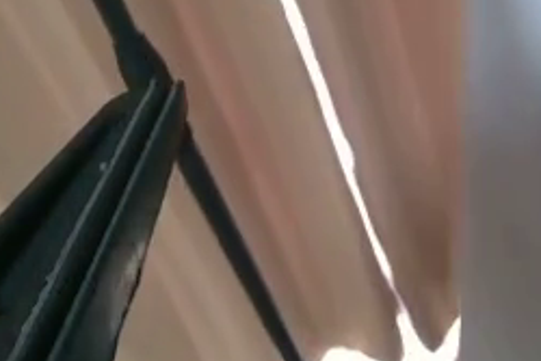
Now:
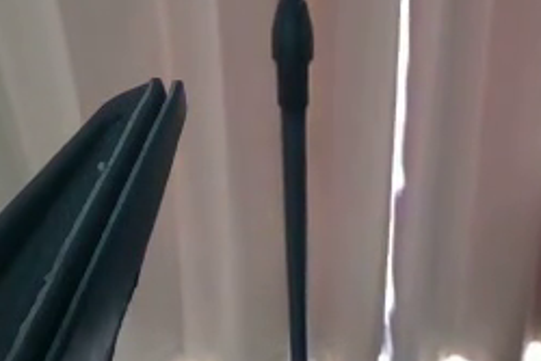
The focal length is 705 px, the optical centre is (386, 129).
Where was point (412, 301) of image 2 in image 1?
[405, 263]
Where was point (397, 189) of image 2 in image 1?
[347, 163]
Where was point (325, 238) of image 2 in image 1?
[297, 232]
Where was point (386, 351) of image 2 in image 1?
[401, 312]
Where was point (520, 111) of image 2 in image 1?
[441, 46]
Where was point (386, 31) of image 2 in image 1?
[271, 13]
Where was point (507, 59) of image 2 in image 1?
out of view
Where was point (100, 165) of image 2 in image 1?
on the gripper
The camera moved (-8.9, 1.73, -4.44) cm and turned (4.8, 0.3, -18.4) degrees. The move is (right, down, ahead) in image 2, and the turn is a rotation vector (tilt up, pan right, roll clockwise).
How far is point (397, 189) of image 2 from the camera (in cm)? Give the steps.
In image 1: (347, 163)
Lens distortion: small
Corrected for the turn = (347, 163) rotated by (-4.8, -0.3, 18.4) degrees = (325, 207)
Disparity in x = 325 − 397 = -72 px
Pixels from centre = 325 − 386 = -61 px
Depth = (focal length × move right − pixels from centre × move ahead) ÷ disparity = (705 × (-8.9) − (-61) × (-4.44)) ÷ (-72) = (-6274.5 − 270.84) ÷ (-72) = -6545.34 ÷ (-72) = 90.9 cm
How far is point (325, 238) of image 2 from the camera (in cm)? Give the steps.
In image 1: (297, 232)
Lens distortion: small
Corrected for the turn = (297, 232) rotated by (-4.8, -0.3, 18.4) degrees = (254, 258)
Disparity in x = 254 − 325 = -71 px
Pixels from centre = 254 − 386 = -132 px
Depth = (focal length × move right − pixels from centre × move ahead) ÷ disparity = (705 × (-8.9) − (-132) × (-4.44)) ÷ (-71) = (-6274.5 − 586.08) ÷ (-71) = -6860.58 ÷ (-71) = 96.6 cm
